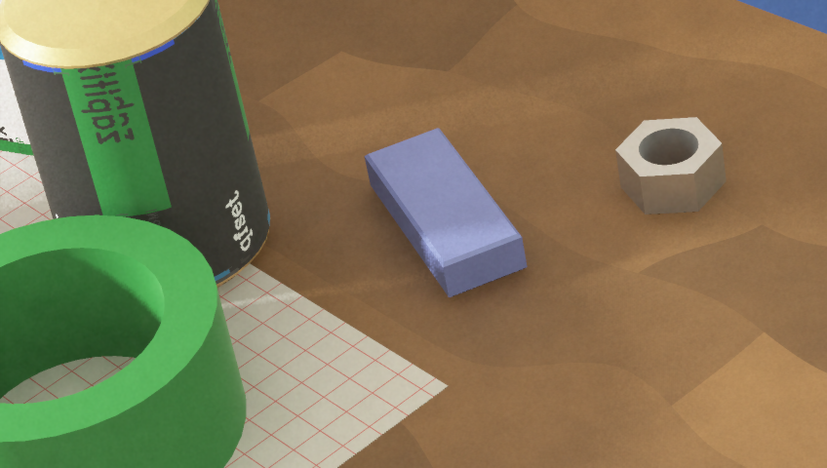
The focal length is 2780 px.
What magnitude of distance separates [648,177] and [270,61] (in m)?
0.19

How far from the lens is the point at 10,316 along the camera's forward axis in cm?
93.1

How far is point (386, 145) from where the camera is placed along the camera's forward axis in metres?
1.02

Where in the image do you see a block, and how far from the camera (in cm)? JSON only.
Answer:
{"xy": [446, 213], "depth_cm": 95.7}

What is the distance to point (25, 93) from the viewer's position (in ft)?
3.02

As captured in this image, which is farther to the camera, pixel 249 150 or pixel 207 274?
pixel 249 150

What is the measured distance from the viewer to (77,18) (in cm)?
91.4

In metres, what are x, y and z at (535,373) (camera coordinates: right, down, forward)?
(0.040, 0.046, 0.909)

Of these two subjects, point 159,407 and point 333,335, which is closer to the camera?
point 159,407

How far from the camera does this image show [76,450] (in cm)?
85.3

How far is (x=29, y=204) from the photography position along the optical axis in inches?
40.39

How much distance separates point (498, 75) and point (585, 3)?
5.3cm

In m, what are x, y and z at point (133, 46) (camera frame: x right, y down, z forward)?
(-0.091, -0.061, 0.900)

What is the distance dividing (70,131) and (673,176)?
0.674ft

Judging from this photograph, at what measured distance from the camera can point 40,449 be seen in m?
0.85

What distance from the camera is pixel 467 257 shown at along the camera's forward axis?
93.8 centimetres

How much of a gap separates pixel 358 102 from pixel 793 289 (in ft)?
0.66
